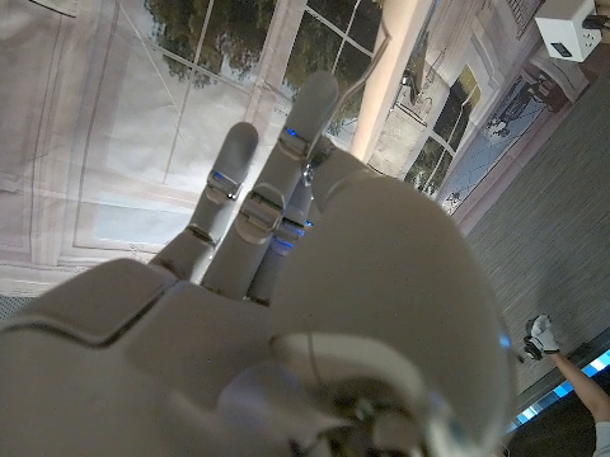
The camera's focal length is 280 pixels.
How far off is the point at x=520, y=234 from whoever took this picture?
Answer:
Maybe 174 cm.
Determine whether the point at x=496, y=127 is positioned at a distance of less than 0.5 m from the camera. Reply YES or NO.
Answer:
NO
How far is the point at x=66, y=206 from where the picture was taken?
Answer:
The point at x=66, y=206 sits about 37 cm away.
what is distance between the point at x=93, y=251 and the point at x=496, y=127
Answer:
Somewhere around 97 cm.
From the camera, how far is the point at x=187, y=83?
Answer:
37 cm, roughly.
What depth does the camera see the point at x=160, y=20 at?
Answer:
That's 34 cm.
